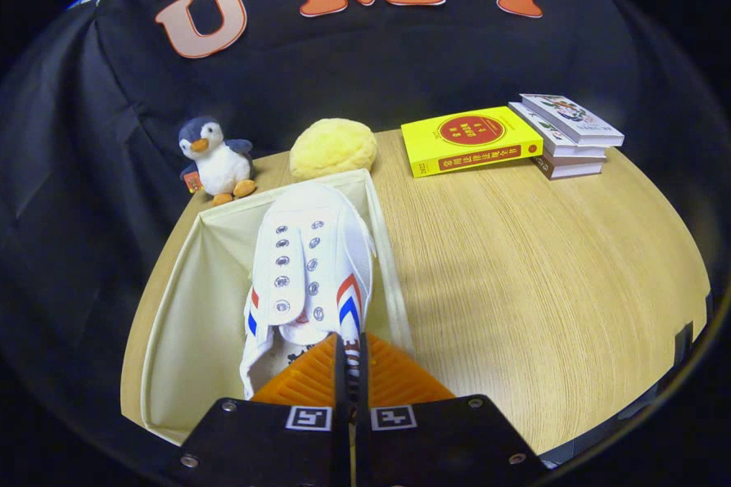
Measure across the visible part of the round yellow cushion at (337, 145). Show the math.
True size ≈ 15.9 cm
Edge pixels: (290, 152), (376, 141)
Apparent size = √((376 - 290)² + (152 - 141)²) = 87 px
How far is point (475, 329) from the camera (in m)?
0.265
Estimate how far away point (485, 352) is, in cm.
24.0
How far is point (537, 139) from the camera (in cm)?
38.4
